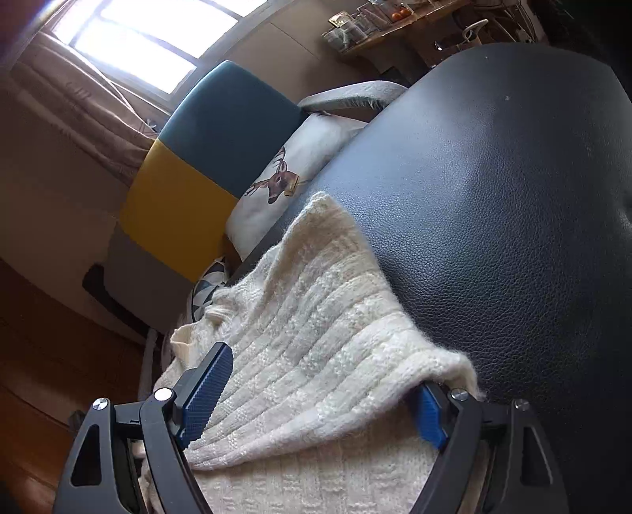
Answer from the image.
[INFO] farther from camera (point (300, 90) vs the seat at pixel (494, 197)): point (300, 90)
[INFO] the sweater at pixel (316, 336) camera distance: 5.5 inches
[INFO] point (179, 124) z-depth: 23.9 inches
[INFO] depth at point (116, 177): 29.8 inches
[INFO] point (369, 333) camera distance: 4.5 inches
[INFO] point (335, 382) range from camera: 4.6 inches
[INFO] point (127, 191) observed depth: 32.5 inches
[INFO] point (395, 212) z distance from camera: 6.4 inches
